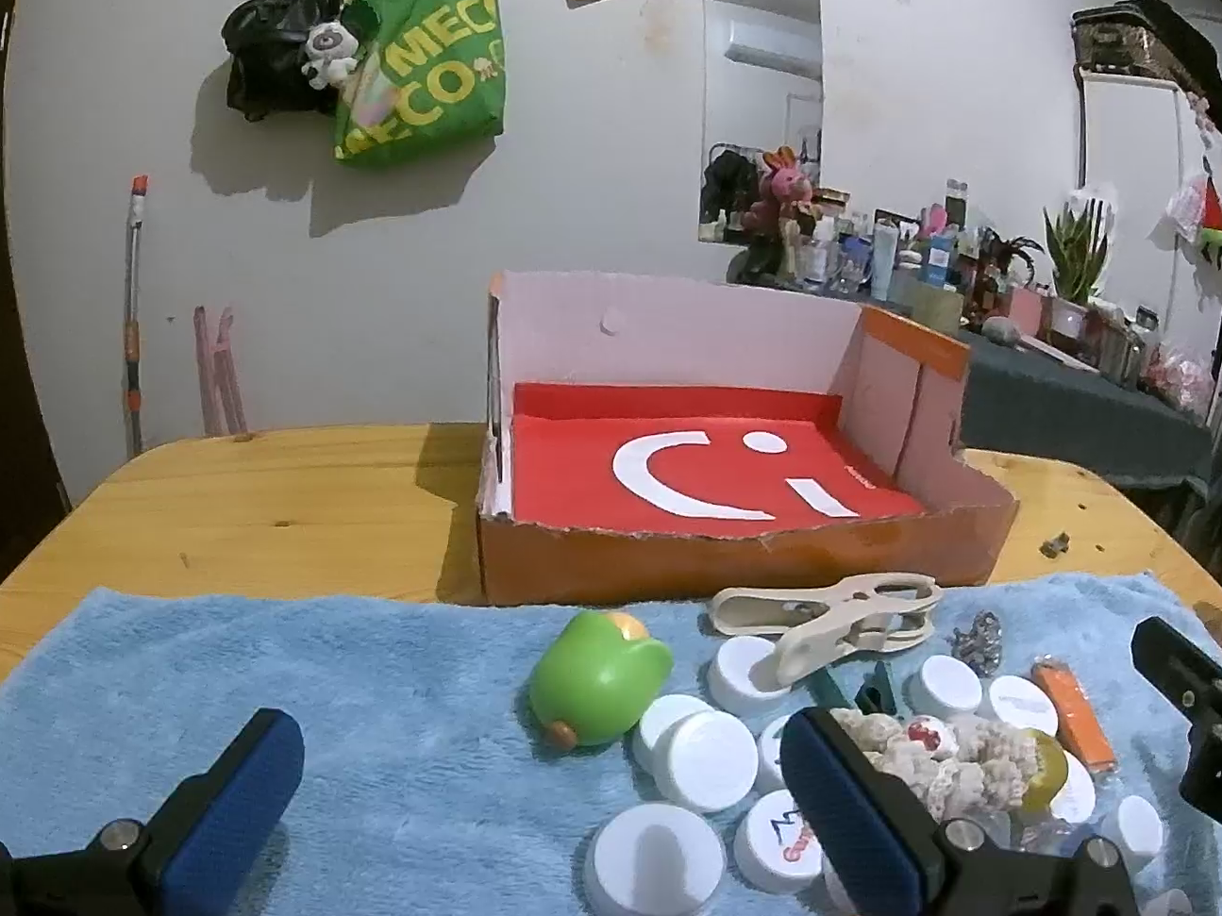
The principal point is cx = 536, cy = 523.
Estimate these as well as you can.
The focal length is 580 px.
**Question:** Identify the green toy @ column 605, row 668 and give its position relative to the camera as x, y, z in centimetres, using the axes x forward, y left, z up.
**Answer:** (16.8, -1.9, -3.6)

